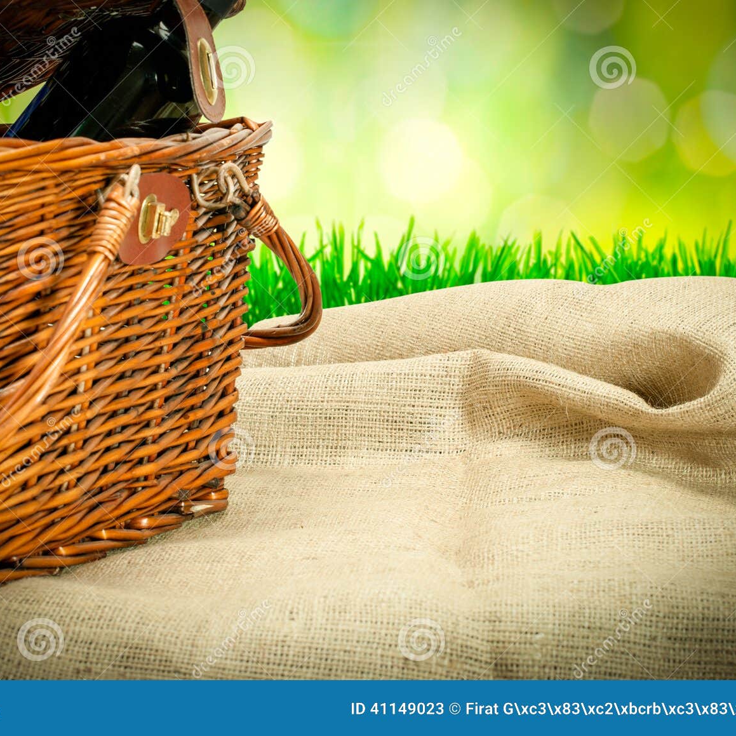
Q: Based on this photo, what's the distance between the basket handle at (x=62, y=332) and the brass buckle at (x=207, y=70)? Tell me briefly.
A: Close to 20.3 centimetres.
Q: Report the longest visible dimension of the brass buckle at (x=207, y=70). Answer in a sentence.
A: I'd put the brass buckle at (x=207, y=70) at 3.7 centimetres.
